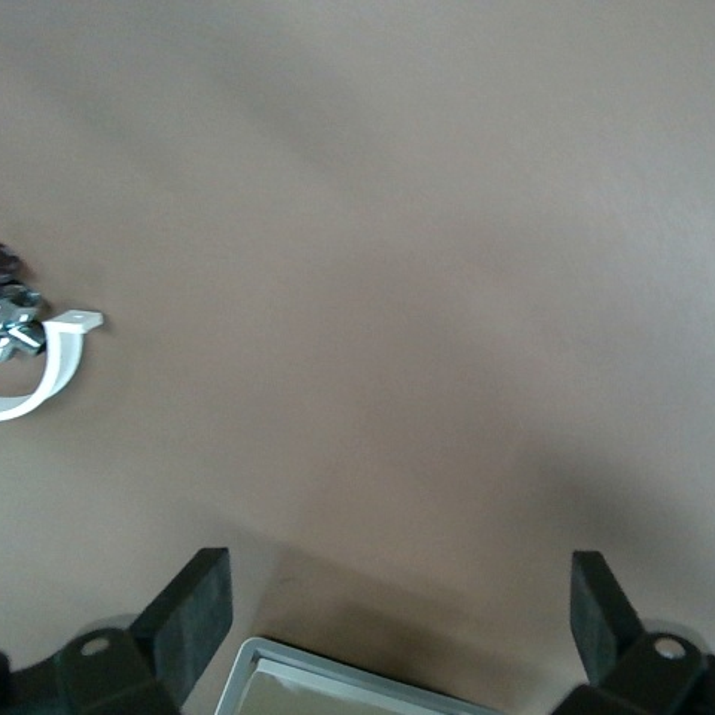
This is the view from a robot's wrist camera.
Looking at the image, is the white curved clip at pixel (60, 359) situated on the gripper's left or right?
left
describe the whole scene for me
The camera looks at a plain beige surface that is mostly empty, with soft shadows across it. A curved white part and some shiny metallic-looking items are cut off by the left edge, and a corner of something with a pale grey rim shows at the bottom. Two black gripper fingers sit apart in the lower corners.
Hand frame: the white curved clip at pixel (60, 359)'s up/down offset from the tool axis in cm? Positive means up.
4.4
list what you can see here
Two black gripper fingers, a curved white piece, some shiny dark and silvery items, and a grey-rimmed tray-like object on a beige surface.
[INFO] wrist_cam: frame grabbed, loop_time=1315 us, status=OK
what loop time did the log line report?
1315 us
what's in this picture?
A wrist camera view of a mostly bare beige surface, with dark gripper fingers in the bottom corners, a curved white piece by some shiny items at the left edge, and part of a light-rimmed object at the bottom.
